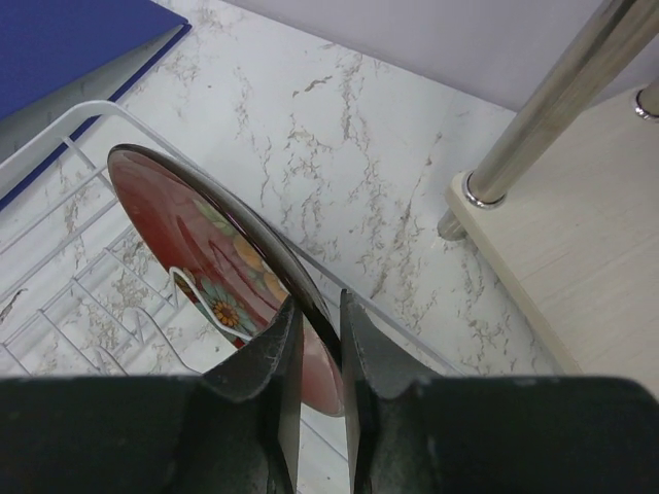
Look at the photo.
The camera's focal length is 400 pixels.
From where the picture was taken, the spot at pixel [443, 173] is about 13.9 in away.
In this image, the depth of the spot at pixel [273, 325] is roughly 4.3 in.
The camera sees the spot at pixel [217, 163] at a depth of 13.7 in.
